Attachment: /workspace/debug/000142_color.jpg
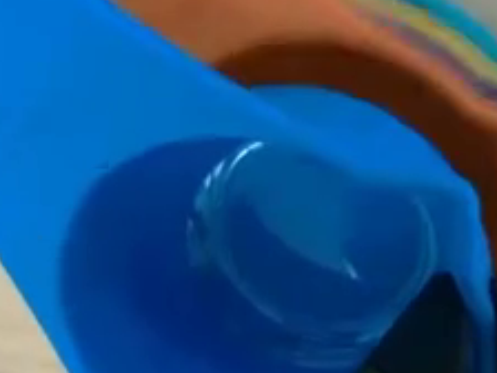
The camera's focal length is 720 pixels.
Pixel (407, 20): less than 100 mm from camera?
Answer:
no
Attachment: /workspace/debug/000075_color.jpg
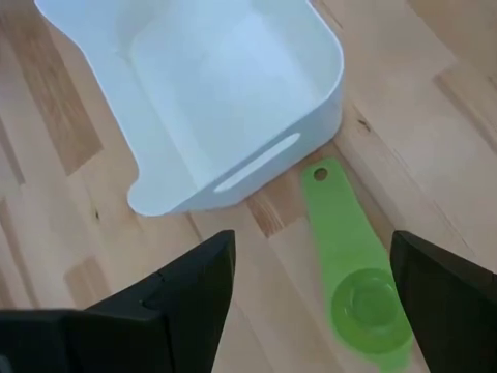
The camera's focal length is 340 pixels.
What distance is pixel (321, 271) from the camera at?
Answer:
212 mm
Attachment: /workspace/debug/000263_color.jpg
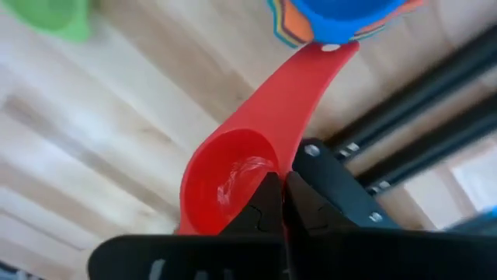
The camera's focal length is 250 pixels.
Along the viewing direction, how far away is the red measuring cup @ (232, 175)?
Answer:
140 mm
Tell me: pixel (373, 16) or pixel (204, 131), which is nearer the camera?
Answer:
pixel (373, 16)
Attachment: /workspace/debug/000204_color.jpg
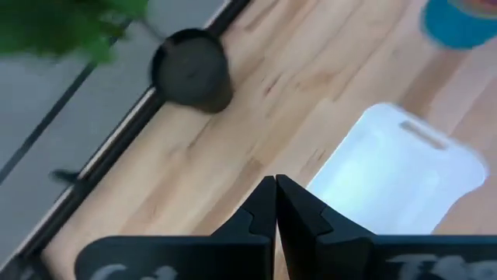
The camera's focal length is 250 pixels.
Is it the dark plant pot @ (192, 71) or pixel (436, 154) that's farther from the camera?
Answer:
the dark plant pot @ (192, 71)
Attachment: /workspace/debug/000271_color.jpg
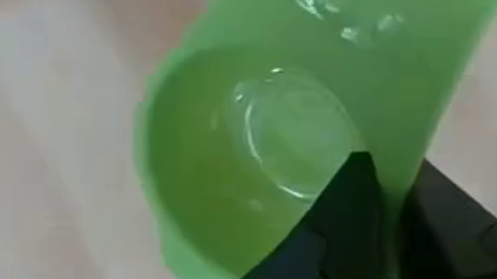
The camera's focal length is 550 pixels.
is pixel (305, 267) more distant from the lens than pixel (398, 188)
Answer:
no
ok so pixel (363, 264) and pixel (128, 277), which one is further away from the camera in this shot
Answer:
pixel (128, 277)
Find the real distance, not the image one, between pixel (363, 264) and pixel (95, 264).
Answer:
139 mm
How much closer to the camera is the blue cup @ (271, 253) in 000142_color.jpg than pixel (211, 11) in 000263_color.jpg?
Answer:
43 mm
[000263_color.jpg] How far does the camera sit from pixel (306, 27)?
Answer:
120 mm
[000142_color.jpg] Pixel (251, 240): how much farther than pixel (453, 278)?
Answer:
32 mm
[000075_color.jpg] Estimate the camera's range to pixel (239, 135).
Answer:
260 mm
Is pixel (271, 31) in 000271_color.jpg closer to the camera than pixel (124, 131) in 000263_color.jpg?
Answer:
yes
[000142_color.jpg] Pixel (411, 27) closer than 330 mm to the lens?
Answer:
yes
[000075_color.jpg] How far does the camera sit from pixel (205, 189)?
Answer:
181 mm
